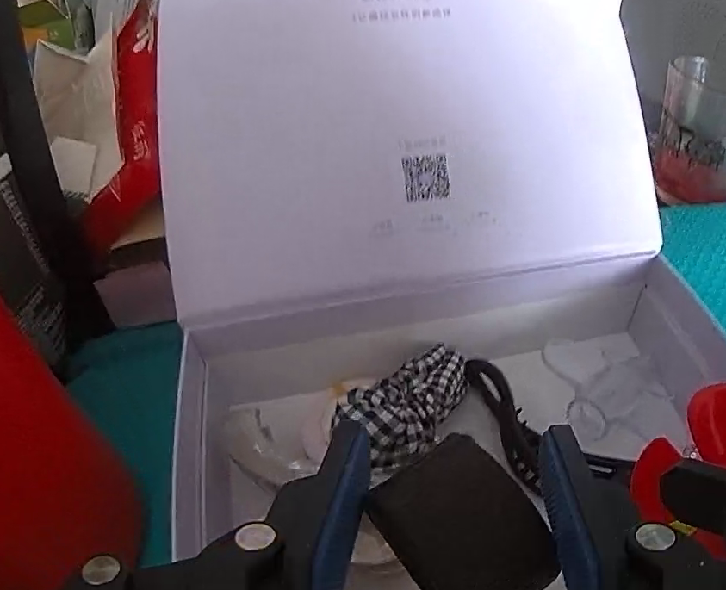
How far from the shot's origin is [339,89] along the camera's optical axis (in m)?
0.210

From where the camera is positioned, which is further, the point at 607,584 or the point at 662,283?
the point at 662,283

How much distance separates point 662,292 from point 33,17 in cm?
51.0

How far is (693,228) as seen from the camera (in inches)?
11.99

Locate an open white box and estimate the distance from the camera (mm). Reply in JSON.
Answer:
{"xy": [185, 406], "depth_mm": 188}

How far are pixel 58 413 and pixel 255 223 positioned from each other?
0.108 m

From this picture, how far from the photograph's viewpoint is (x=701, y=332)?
195mm

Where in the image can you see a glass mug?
[719,130]

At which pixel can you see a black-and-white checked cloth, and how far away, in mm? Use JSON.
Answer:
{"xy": [405, 406], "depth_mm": 182}

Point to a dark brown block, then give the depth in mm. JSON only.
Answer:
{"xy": [465, 543], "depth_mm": 92}

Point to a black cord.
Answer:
(508, 414)

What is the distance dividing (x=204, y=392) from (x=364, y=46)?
0.160 metres

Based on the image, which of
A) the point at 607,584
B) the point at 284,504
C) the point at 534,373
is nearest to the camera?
the point at 607,584

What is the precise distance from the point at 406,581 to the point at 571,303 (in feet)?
0.472

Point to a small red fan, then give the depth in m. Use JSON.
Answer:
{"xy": [719, 427], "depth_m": 0.101}

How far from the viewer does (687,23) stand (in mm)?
627

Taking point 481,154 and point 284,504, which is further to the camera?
point 481,154

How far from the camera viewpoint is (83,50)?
390 mm

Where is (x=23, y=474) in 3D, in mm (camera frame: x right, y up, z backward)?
(-112, -56, -139)

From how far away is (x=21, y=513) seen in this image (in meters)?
0.137

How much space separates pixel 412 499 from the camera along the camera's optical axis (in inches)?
3.82

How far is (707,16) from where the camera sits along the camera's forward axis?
0.592 m

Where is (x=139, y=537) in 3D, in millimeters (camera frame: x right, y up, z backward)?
(-100, -102, -197)
